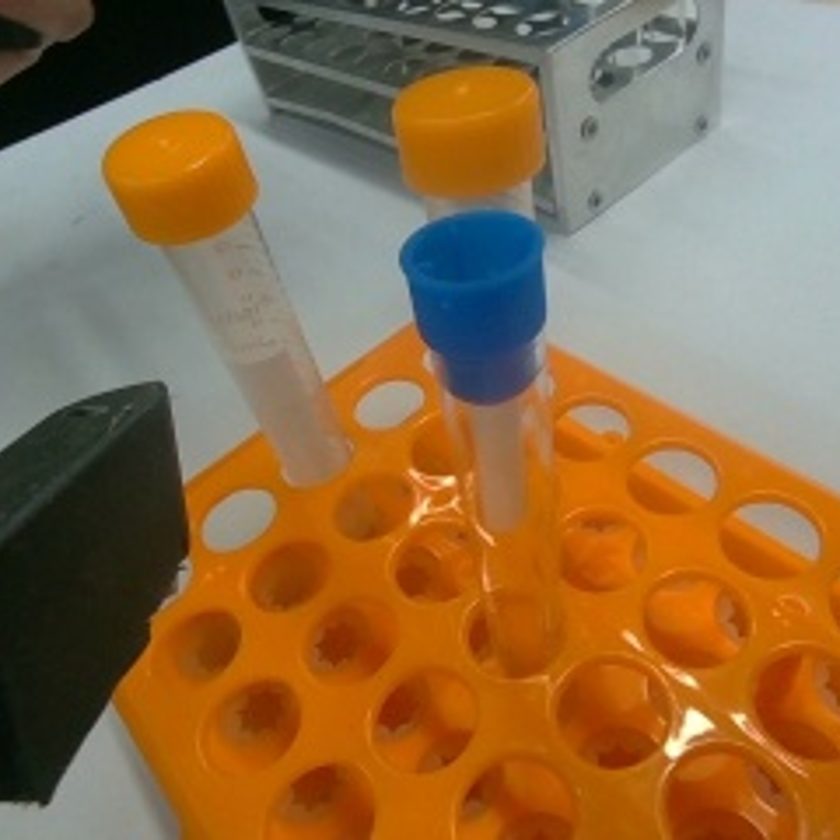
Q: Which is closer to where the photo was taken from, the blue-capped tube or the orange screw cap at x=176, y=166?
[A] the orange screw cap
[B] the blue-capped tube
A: B
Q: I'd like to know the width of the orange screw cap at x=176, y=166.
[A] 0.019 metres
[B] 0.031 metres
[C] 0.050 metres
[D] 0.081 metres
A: A
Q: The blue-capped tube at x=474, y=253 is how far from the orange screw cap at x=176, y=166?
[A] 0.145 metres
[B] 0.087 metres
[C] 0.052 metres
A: C
